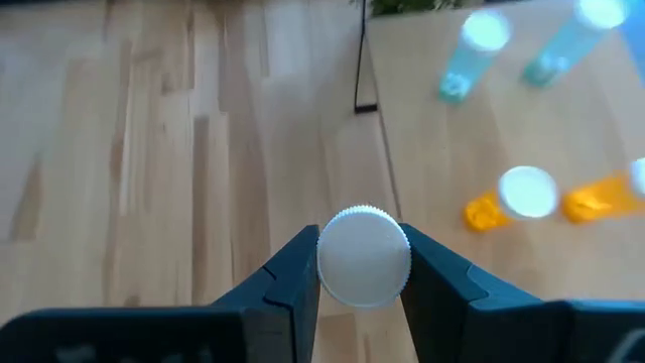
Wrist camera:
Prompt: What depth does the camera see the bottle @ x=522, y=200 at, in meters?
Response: roughly 0.154 m

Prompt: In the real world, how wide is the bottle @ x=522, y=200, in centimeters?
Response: roughly 2.3 cm

